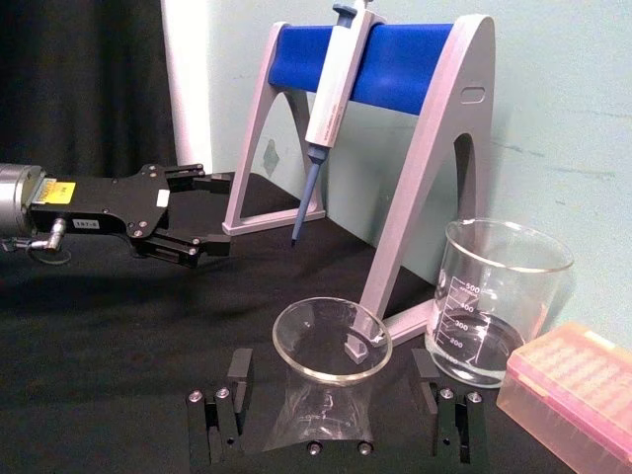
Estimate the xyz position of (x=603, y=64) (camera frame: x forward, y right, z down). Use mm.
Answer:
(283, 213, -127)

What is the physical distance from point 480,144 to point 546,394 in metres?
0.19

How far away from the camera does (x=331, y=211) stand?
622 mm

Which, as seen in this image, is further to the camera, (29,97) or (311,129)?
(29,97)

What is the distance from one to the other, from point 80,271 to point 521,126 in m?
0.48

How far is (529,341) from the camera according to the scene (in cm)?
30.5

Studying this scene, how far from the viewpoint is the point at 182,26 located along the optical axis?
886mm

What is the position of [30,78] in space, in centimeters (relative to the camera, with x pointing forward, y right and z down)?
(75.7, -55.7, -31.2)

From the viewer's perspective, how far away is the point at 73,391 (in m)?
0.29

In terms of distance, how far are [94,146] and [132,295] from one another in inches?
23.28

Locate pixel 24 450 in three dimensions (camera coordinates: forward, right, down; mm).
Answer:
(249, -187, 138)

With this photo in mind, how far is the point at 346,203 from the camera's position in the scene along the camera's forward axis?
0.59 meters

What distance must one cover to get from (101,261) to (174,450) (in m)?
0.28

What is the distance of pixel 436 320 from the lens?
33.3cm

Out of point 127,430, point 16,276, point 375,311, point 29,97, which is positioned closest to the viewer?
point 127,430

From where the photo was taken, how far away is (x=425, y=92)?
0.30 metres

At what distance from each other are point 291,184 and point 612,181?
511mm

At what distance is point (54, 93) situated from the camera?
2.572 feet

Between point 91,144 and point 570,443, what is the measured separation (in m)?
0.94

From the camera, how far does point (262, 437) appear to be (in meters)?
0.27

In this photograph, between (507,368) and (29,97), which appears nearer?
(507,368)

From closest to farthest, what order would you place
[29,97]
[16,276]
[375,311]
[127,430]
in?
[127,430] < [375,311] < [16,276] < [29,97]
